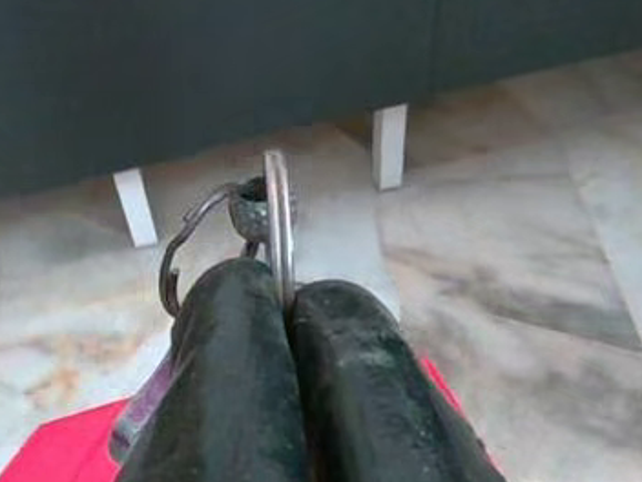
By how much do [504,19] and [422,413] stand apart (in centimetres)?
97.3

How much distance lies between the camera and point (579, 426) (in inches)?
35.76

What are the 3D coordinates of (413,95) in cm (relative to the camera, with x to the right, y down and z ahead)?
(11.8, -19.1, 99.9)

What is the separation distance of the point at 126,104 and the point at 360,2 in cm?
29.9

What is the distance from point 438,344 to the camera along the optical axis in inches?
39.41

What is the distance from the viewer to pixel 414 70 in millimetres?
973

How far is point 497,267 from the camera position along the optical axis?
1097mm

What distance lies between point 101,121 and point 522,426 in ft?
2.066

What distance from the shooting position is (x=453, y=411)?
67 millimetres

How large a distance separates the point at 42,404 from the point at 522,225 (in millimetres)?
748

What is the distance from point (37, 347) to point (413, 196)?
627mm

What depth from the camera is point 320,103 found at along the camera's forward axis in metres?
0.959

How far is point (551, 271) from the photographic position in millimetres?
1087

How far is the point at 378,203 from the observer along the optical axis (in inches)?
47.37

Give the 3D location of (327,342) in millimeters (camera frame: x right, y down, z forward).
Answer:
(0, 10, 74)

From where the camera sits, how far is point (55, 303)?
42.02 inches

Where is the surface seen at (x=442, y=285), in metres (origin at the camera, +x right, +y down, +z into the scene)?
(0.171, 0.064, 1.075)
